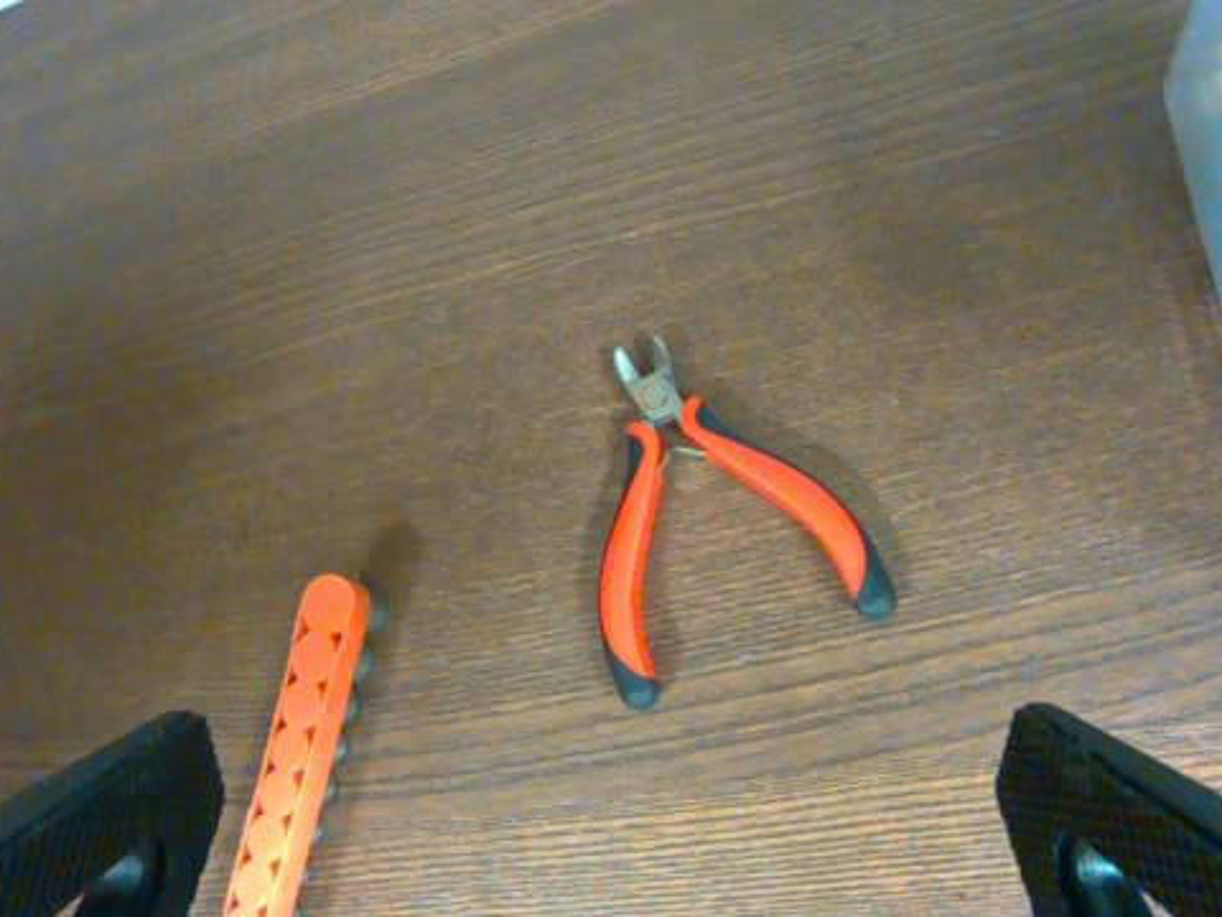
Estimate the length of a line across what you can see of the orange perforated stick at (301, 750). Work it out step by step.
Physical size ≈ 2.1 cm
Endpoints: (267, 742), (337, 760)
Size in the image = sqrt((337 - 267)^2 + (760 - 742)^2) = 72 px
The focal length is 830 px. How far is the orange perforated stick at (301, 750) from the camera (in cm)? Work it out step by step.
Depth = focal length * physical size / size in the image = 830 * 2.1 / 72 = 24.2 cm
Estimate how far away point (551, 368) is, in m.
0.277
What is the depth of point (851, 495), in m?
0.236
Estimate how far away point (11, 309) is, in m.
0.371
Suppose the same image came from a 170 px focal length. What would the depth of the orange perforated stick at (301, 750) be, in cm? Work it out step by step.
Depth = focal length * physical size / size in the image = 170 * 2.1 / 72 = 5.0 cm
